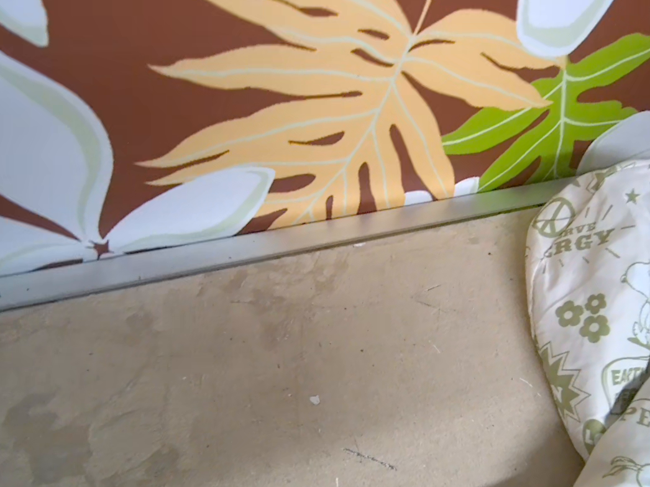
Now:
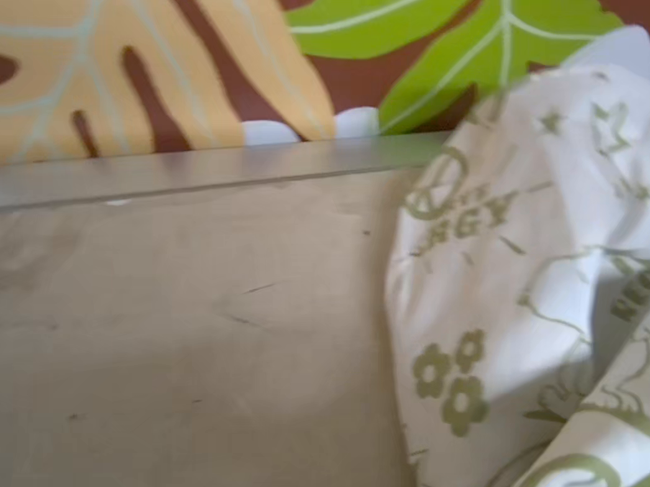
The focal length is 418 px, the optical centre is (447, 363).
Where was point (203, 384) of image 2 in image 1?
[415, 336]
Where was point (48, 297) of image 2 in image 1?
[339, 294]
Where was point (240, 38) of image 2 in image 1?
[417, 151]
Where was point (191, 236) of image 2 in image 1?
[396, 260]
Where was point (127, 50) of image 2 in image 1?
[363, 164]
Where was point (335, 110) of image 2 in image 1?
[456, 180]
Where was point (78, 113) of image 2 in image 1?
[330, 197]
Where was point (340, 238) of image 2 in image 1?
[471, 258]
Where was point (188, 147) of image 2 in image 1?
[375, 209]
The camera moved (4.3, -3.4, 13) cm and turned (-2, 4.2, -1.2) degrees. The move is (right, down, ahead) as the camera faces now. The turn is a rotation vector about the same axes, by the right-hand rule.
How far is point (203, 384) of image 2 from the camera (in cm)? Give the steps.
Match in image 1: (415, 336)
Lens distortion: small
With the camera's turn undone = (415, 336) rotated by (2, -4.2, 1.2) degrees = (385, 320)
Disparity in x = 385 - 203 = 182 px
Pixels from centre = 385 - 447 = -62 px
Depth = (focal length · move right - pixels from centre · move ahead) / disparity = (418 · 4.3 - (-62) · 13) / 182 = (1797.4 - (-806)) / 182 = 2603.4 / 182 = 14.3 cm
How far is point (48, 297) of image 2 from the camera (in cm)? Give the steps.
Match in image 1: (339, 294)
Lens distortion: small
With the camera's turn undone = (339, 294) rotated by (2, -4.2, 1.2) degrees = (306, 275)
Disparity in x = 306 - 48 = 258 px
Pixels from centre = 306 - 447 = -141 px
Depth = (focal length · move right - pixels from centre · move ahead) / disparity = (418 · 4.3 - (-141) · 13) / 258 = (1797.4 - (-1833)) / 258 = 3630.4 / 258 = 14.1 cm
